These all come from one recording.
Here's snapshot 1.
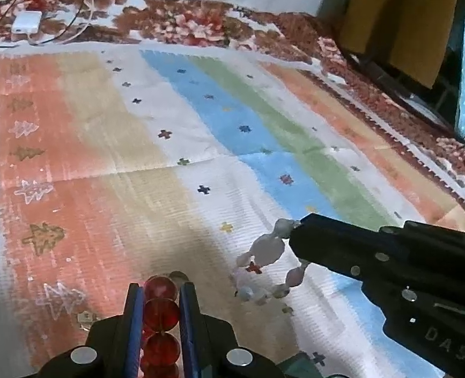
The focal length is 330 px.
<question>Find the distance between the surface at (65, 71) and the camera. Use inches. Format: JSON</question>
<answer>{"value_in": 21}</answer>
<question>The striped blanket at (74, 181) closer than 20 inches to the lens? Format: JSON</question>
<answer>{"value": true}</answer>
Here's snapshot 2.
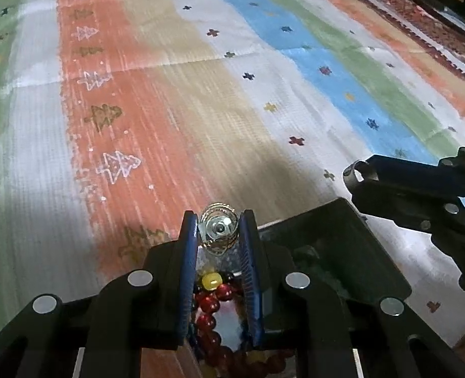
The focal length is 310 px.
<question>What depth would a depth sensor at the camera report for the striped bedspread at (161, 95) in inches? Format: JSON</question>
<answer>{"value_in": 13}</answer>
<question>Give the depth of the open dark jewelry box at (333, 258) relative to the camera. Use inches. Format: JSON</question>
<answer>{"value_in": 9}</answer>
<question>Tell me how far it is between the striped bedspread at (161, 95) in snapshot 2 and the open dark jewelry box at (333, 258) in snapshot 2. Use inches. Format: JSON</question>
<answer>{"value_in": 10}</answer>
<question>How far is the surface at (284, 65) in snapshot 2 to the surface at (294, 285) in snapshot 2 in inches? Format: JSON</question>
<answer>{"value_in": 16}</answer>
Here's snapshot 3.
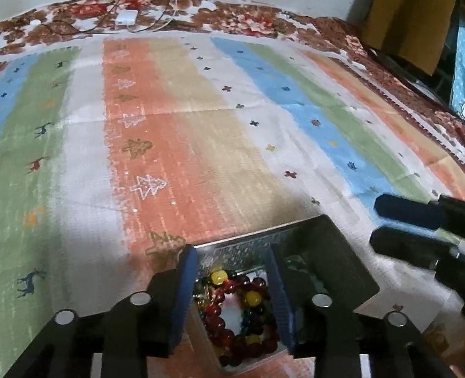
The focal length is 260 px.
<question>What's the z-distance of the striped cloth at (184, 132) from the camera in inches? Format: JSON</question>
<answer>{"value_in": 14}</answer>
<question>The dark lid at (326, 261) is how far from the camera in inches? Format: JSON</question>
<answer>{"value_in": 9}</answer>
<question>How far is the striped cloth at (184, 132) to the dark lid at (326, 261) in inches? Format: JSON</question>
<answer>{"value_in": 10}</answer>
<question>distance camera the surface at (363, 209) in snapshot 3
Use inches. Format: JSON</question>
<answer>{"value_in": 13}</answer>
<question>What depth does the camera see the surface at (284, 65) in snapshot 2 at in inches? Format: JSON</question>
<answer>{"value_in": 17}</answer>
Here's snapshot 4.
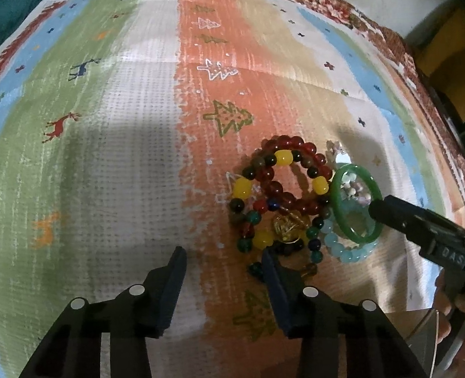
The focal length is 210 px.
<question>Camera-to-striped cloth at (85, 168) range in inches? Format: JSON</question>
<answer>{"value_in": 5}</answer>
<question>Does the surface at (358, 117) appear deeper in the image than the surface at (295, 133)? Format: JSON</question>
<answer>{"value": true}</answer>
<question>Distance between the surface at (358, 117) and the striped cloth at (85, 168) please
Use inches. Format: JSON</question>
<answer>{"value_in": 12}</answer>
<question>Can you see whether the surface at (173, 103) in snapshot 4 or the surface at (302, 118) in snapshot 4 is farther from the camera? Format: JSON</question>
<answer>{"value": "surface at (302, 118) in snapshot 4"}</answer>
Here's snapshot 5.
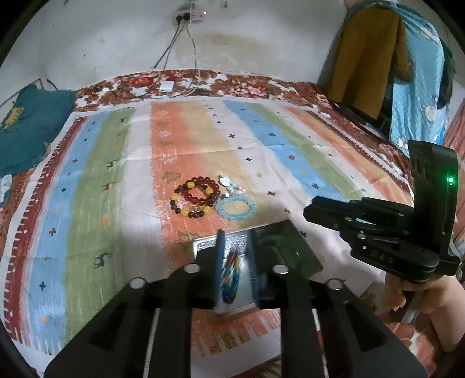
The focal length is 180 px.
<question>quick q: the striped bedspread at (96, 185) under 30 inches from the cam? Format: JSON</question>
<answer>{"value": true}</answer>
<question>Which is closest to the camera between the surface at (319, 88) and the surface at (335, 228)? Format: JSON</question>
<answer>{"value": "surface at (335, 228)"}</answer>
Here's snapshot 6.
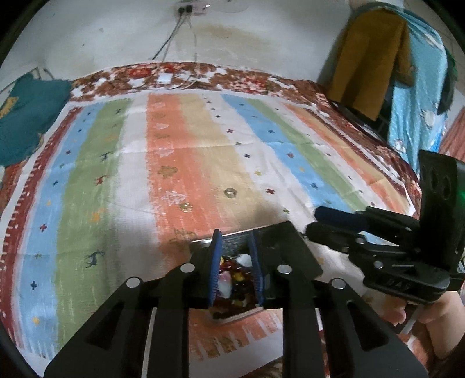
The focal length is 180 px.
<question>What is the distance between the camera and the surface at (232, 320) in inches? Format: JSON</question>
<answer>{"value_in": 7}</answer>
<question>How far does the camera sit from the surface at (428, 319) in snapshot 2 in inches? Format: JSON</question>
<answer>{"value_in": 9}</answer>
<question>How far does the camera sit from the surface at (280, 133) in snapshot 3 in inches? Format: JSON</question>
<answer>{"value_in": 16}</answer>
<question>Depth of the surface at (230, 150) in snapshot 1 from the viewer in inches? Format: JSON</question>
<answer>{"value_in": 19}</answer>
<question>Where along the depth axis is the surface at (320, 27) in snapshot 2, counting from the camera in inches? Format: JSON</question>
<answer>{"value_in": 21}</answer>
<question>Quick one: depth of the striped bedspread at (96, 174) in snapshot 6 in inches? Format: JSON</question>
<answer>{"value_in": 11}</answer>
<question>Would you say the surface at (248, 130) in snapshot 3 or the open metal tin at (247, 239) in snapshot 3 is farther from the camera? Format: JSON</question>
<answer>{"value": "surface at (248, 130) in snapshot 3"}</answer>
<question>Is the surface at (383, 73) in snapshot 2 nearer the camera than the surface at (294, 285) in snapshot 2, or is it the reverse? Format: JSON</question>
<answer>{"value": "surface at (294, 285) in snapshot 2"}</answer>
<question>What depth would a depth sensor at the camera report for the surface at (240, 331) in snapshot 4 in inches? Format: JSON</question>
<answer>{"value_in": 4}</answer>
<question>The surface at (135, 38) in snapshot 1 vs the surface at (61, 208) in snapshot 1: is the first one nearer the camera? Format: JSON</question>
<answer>{"value": false}</answer>
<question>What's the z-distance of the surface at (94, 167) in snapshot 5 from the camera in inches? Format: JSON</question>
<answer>{"value_in": 13}</answer>
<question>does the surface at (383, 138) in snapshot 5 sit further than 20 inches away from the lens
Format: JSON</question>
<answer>{"value": true}</answer>
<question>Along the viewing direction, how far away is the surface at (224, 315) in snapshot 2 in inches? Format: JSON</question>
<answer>{"value_in": 8}</answer>
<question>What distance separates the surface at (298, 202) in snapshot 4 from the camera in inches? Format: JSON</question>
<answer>{"value_in": 6}</answer>
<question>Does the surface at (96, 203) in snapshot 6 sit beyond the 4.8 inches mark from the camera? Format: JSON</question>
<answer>{"value": true}</answer>
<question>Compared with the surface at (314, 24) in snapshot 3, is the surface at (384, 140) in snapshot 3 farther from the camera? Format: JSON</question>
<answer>{"value": false}</answer>
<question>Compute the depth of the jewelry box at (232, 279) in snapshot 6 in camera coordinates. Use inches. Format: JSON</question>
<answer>{"value_in": 9}</answer>
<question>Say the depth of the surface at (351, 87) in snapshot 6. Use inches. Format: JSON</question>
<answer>{"value_in": 36}</answer>
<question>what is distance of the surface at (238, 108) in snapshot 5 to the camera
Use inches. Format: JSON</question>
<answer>{"value_in": 28}</answer>
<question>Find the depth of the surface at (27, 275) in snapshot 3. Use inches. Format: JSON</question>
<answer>{"value_in": 7}</answer>
